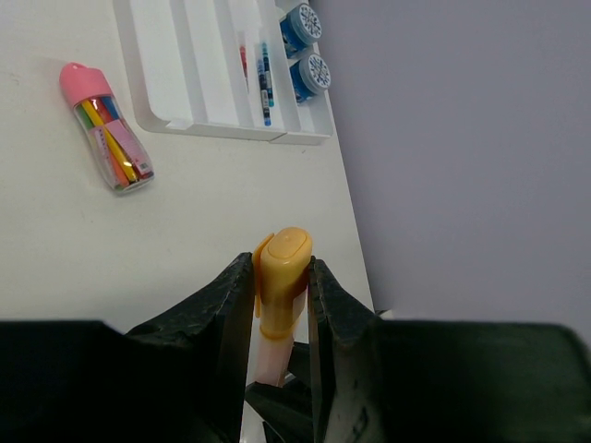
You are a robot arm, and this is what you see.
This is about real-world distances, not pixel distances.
The distance from point (x=520, y=38) to point (x=154, y=327) is 701 mm.
Looking at point (x=475, y=169) and point (x=154, y=327), the one further back is point (x=475, y=169).
Point (x=170, y=291) has a depth from the camera of 416 mm.
In this image, the depth of point (x=520, y=38) is roughly 568 mm.
